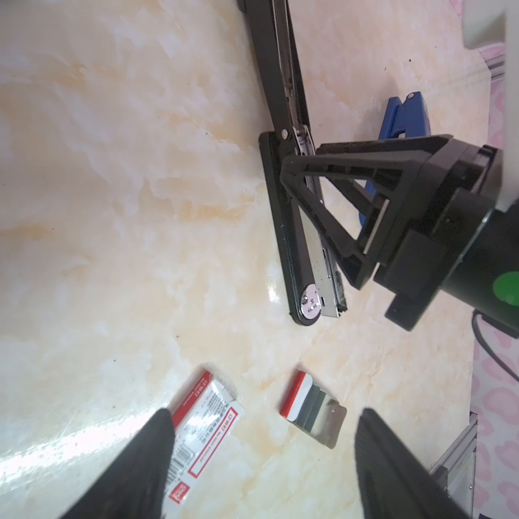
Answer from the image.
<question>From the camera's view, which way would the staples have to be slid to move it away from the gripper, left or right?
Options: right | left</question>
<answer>right</answer>
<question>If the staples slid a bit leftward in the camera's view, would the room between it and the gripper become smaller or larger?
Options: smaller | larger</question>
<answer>smaller</answer>
